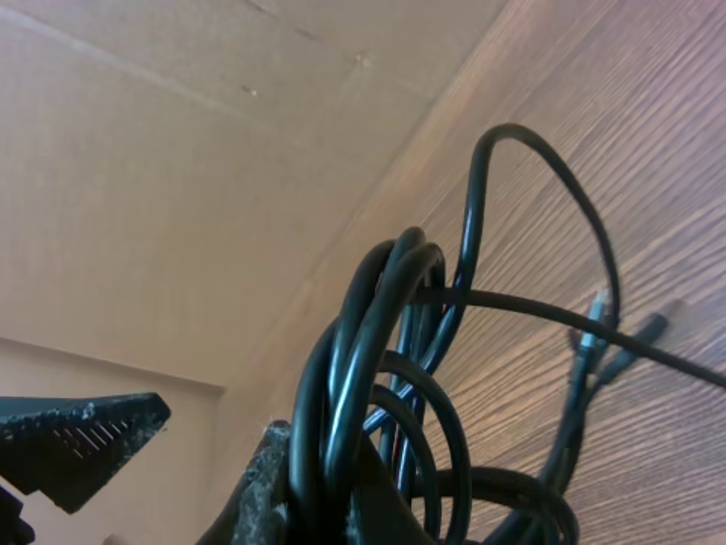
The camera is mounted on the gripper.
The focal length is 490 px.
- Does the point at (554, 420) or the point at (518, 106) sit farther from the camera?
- The point at (518, 106)
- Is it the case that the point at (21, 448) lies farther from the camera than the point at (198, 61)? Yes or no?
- No
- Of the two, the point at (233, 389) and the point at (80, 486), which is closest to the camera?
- The point at (80, 486)
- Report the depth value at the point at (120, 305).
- About 89cm
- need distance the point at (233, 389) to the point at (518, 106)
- About 84cm
